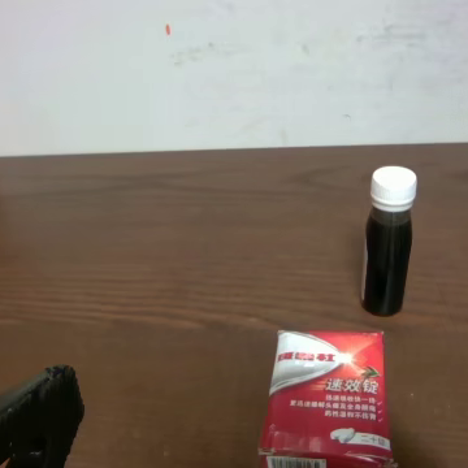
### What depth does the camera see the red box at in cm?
about 19.7 centimetres

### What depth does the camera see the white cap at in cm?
about 27.4 centimetres

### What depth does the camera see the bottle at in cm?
about 28.8 centimetres

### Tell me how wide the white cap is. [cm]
about 2.8 centimetres

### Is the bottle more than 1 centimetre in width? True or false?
true

